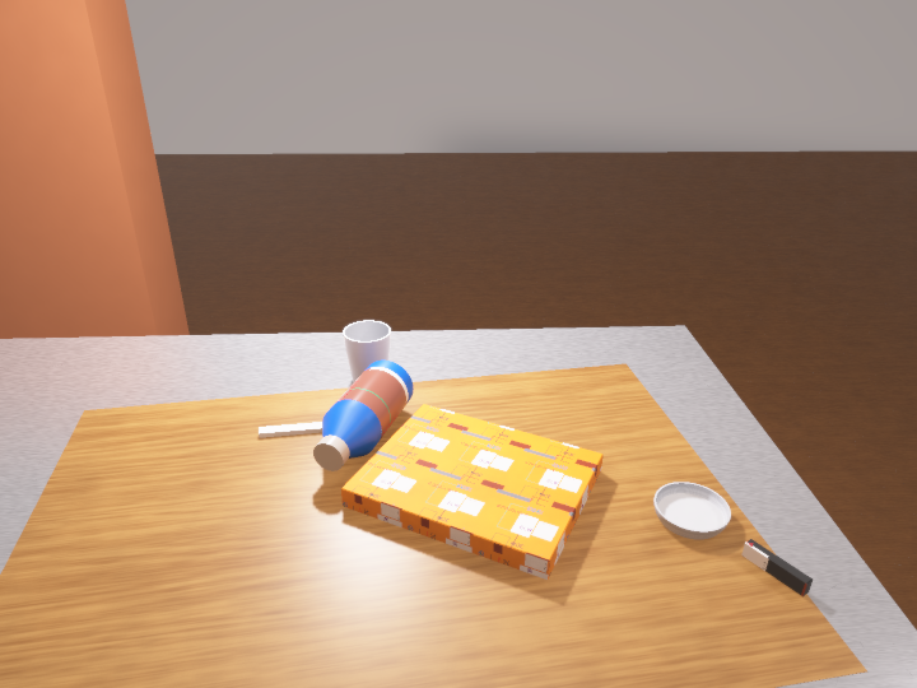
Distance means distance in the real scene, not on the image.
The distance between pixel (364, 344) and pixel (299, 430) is 0.114 m.
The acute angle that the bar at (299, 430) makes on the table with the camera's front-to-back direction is 81 deg.
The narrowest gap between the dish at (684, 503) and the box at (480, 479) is 0.054 m.
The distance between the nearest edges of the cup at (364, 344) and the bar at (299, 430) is 0.074 m.
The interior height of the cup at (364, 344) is 0.059 m.
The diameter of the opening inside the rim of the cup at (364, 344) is 0.049 m.
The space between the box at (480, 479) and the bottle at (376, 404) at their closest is 0.007 m.
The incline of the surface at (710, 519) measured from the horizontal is 0 deg.
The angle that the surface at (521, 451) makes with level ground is 0 deg.
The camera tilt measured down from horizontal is 28 deg.
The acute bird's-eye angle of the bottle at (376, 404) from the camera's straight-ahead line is 19 deg.
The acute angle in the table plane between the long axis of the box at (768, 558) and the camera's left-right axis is 54 deg.
